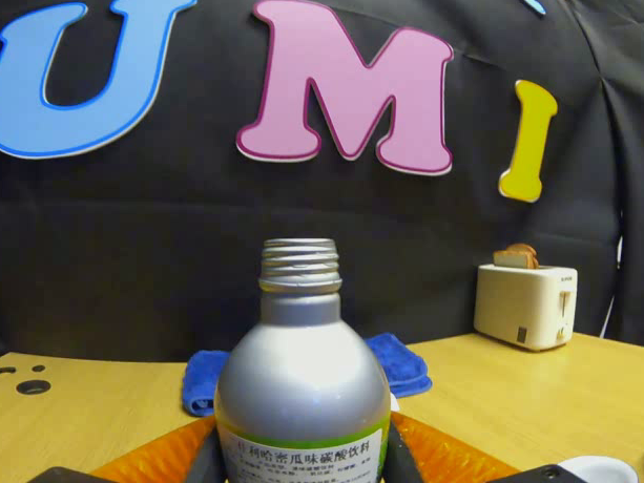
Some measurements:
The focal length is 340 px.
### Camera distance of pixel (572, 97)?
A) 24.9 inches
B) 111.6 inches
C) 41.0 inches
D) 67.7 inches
A)

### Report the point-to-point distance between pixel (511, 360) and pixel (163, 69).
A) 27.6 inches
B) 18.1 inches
A)

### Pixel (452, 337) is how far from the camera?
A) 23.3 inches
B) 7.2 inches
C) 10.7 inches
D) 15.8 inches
A)

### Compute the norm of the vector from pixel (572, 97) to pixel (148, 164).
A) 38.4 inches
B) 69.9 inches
A)

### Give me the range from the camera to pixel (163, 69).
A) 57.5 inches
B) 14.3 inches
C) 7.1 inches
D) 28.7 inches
B)

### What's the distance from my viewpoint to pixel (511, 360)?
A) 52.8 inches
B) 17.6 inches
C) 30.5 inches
B)

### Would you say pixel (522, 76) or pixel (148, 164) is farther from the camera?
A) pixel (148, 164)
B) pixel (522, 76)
B)

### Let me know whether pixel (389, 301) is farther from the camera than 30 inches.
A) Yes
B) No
B)

